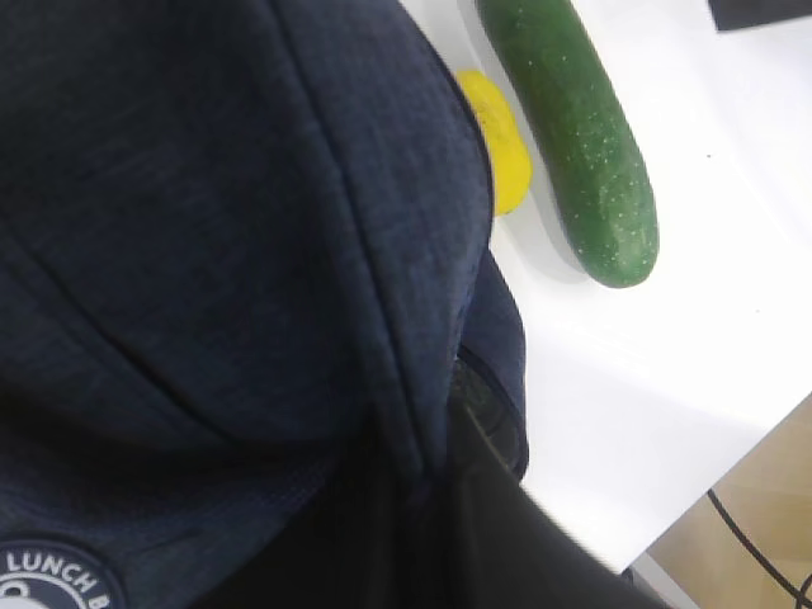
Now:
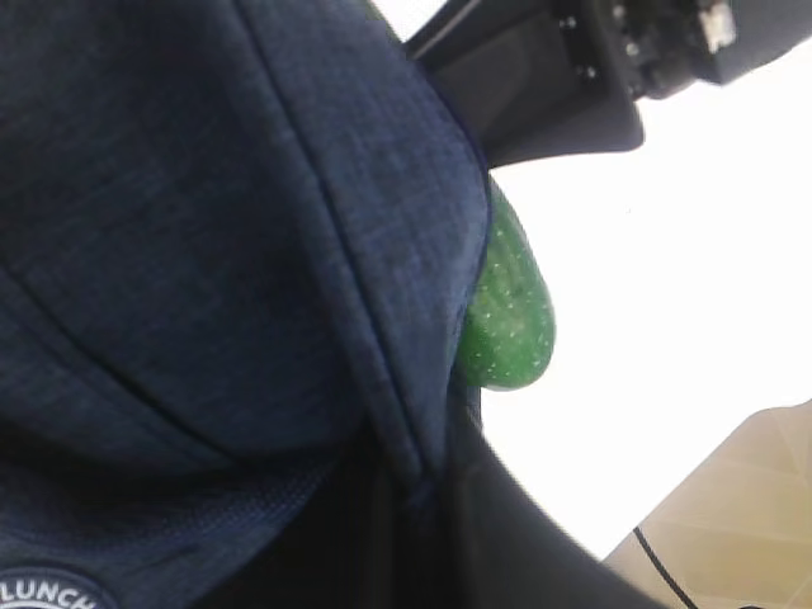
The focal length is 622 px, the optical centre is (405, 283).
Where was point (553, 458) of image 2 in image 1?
[618, 422]
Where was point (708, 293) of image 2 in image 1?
[784, 247]
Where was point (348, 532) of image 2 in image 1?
on the gripper
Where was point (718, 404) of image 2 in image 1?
[796, 363]
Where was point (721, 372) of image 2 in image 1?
[798, 330]
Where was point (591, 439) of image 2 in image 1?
[659, 402]
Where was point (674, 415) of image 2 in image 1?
[747, 376]
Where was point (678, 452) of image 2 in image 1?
[752, 414]
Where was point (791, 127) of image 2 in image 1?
out of view
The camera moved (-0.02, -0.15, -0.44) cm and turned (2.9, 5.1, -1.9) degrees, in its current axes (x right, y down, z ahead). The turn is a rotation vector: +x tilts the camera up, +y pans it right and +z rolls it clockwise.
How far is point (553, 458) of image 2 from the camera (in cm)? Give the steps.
Same point in image 1: (618, 422)
Lens distortion: small
Without the rotation = (618, 422) rotated by (-2.9, -5.1, 1.9) degrees = (555, 457)
Parallax in x = 555 - 553 = 2 px, too small to triangulate
Depth by eye ≈ 34.5 cm
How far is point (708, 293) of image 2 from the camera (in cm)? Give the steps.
Same point in image 1: (784, 247)
Lens distortion: small
Without the rotation = (784, 247) rotated by (-2.9, -5.1, 1.9) degrees = (712, 291)
Parallax in x = 712 - 708 = 4 px, too small to triangulate
Depth by eye ≈ 39.3 cm
